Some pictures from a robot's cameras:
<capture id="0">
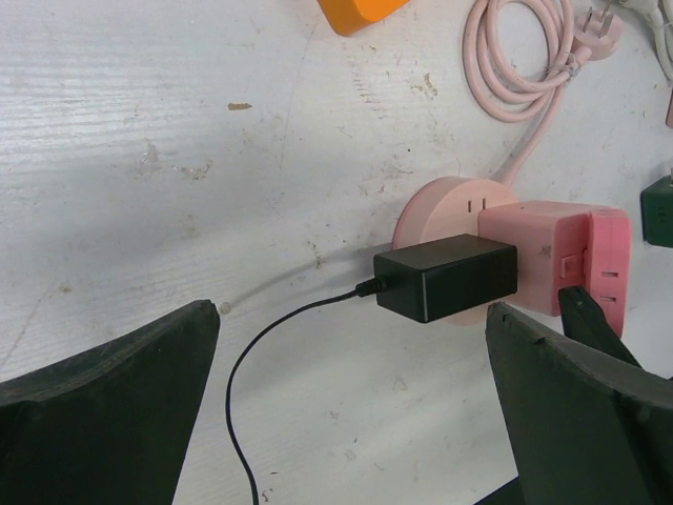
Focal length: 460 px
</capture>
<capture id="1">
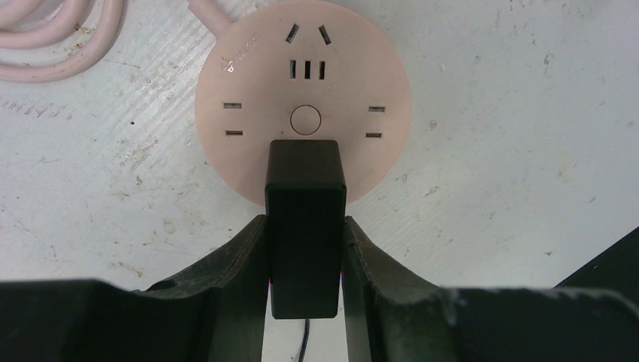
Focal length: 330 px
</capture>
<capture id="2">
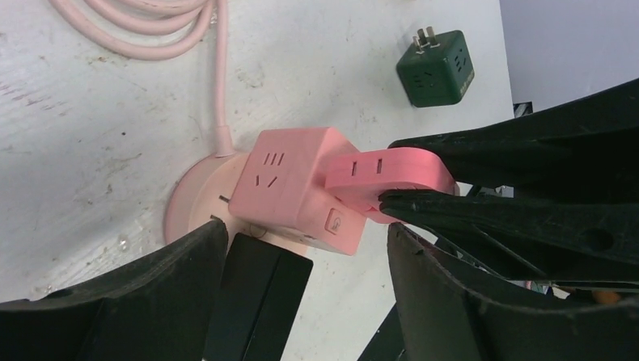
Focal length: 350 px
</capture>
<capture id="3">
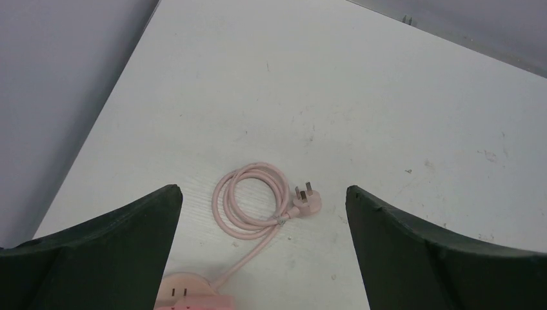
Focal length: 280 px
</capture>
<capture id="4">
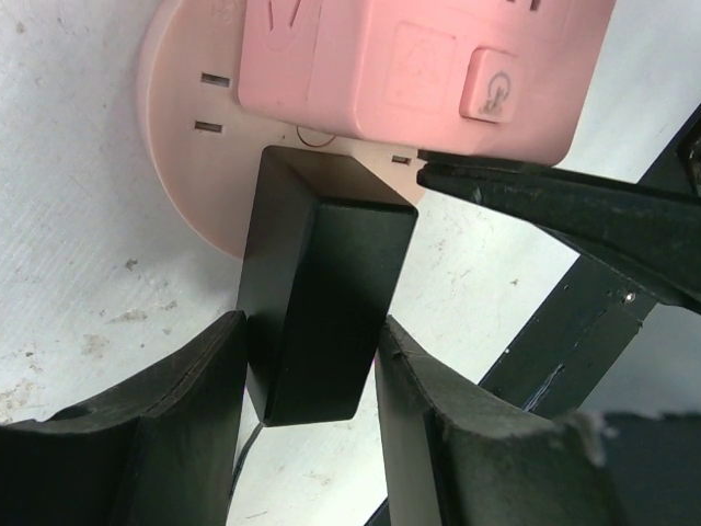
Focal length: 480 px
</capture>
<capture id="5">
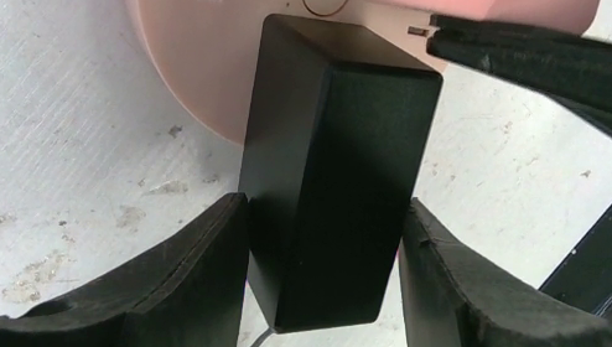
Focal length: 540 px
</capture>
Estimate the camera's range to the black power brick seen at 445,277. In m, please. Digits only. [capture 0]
0.229
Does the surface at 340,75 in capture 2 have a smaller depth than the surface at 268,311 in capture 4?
No.
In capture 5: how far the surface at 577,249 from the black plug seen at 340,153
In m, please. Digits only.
0.239
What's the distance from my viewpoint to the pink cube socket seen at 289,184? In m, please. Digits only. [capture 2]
0.184
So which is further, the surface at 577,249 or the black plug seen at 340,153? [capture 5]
surface at 577,249
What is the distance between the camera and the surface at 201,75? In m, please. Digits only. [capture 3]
0.417
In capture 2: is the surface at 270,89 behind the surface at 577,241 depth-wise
Yes.
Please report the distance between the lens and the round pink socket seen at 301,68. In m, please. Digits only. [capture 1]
0.144
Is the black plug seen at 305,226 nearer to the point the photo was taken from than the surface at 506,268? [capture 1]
Yes.
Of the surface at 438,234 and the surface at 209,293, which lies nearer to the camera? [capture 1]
surface at 209,293
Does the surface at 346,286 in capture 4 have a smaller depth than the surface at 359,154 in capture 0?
Yes.
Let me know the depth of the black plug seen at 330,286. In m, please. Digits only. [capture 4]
0.118
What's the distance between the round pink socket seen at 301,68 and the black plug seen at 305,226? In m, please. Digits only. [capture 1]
0.070
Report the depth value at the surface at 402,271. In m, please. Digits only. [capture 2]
0.122
